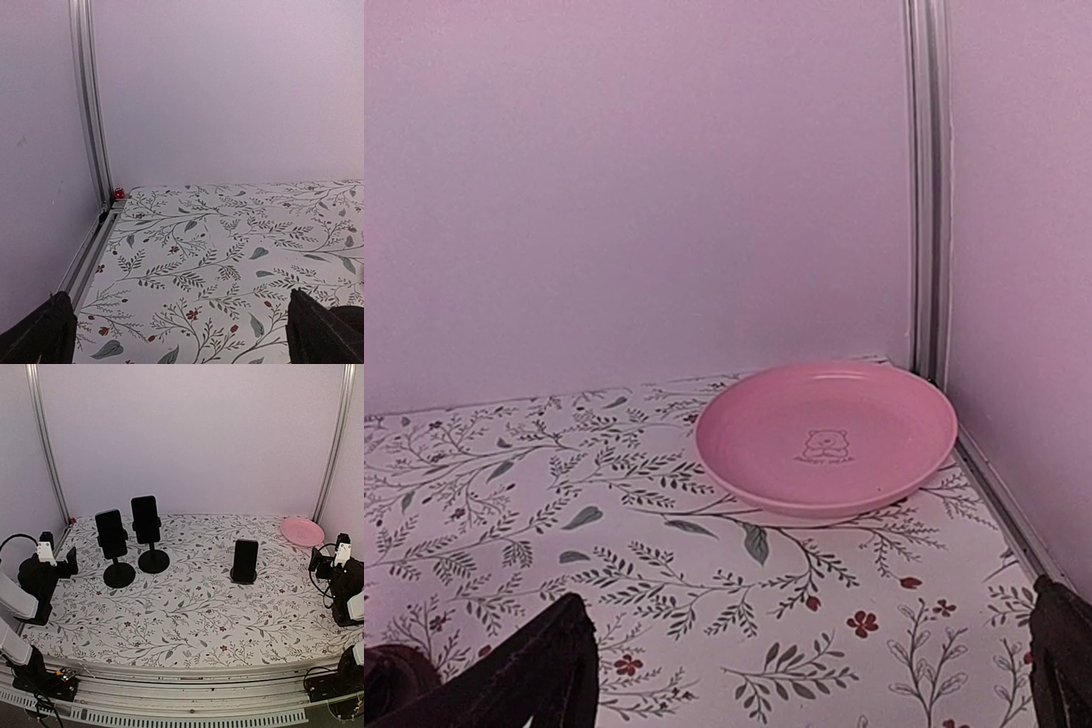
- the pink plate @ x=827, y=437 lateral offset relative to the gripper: Right by 17 mm
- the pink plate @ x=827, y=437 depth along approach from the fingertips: 278 mm
